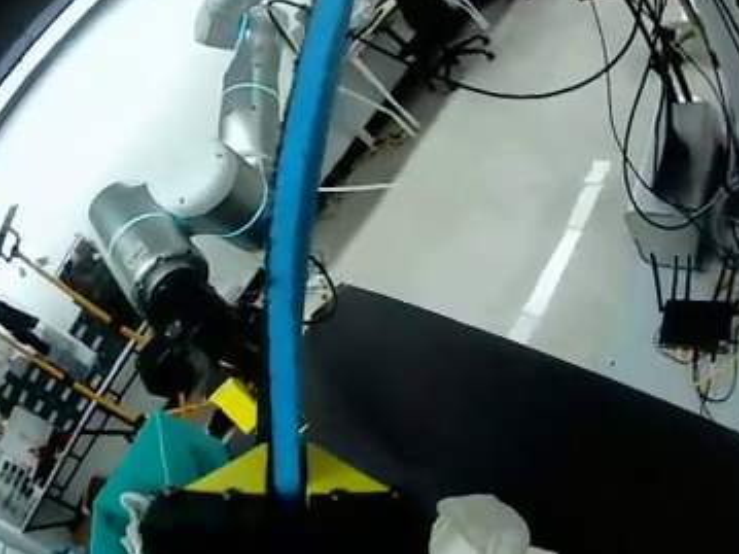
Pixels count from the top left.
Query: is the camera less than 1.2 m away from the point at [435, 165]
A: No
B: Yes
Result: A
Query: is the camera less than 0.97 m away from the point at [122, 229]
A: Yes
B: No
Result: A
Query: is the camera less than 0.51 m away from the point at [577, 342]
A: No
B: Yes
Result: A
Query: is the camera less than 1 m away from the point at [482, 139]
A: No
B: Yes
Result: A
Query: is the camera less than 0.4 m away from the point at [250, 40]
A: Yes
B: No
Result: B
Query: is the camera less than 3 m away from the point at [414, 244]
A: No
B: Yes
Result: B
